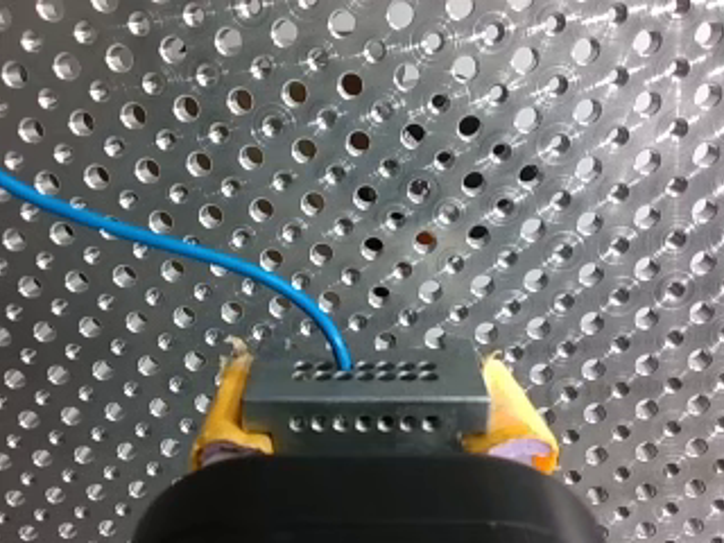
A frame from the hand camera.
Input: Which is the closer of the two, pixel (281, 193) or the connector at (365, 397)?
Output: The connector at (365, 397).
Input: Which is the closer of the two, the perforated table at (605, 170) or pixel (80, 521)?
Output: The perforated table at (605, 170).
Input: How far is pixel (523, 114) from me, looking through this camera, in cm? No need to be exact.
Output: 24 cm.
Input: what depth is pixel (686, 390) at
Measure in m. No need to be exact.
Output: 0.27 m.
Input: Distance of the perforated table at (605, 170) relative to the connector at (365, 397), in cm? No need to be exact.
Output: 17 cm.
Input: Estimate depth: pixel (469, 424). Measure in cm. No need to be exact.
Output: 11 cm.
